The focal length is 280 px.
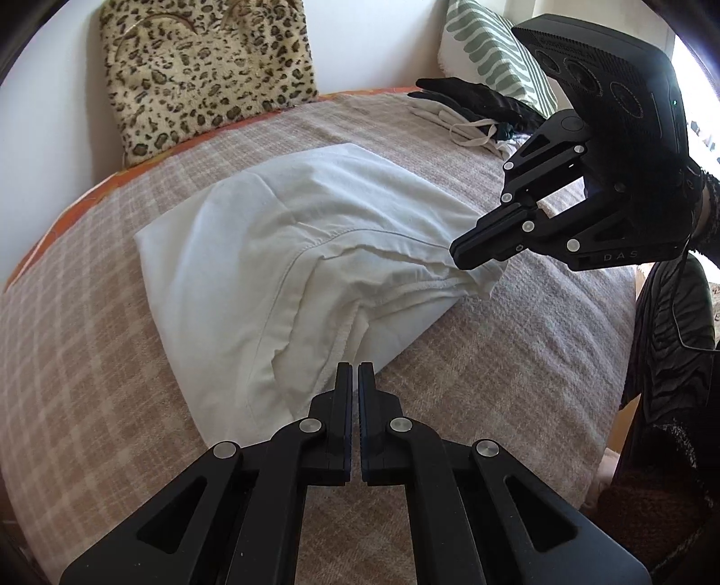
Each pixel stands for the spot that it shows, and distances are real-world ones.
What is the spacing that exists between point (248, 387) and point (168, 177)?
293mm

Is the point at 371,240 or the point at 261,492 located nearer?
the point at 261,492

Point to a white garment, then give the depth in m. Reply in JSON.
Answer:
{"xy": [287, 251], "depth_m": 0.154}

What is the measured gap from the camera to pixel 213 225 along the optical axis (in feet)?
0.541

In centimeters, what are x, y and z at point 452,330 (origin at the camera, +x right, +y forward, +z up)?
(6.1, 16.6, -2.0)

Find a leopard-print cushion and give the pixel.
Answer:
[202,76]

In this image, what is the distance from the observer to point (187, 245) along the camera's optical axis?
0.512 feet

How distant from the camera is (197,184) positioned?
24.6 cm

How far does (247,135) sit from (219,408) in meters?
0.354

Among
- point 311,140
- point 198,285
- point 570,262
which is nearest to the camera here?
point 570,262

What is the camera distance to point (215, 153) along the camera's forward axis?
11.22 inches

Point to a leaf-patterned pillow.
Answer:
(491, 54)

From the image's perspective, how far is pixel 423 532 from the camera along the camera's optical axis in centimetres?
3.9

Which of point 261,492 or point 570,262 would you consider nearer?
point 261,492

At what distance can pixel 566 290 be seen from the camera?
18.5 centimetres

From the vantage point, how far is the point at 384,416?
82 mm

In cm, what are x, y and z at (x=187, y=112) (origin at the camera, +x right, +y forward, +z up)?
(-25.7, 29.9, 28.6)

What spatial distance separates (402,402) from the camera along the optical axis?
0.142 m

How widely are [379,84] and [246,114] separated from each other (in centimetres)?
46.3

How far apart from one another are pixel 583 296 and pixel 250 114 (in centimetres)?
50.7
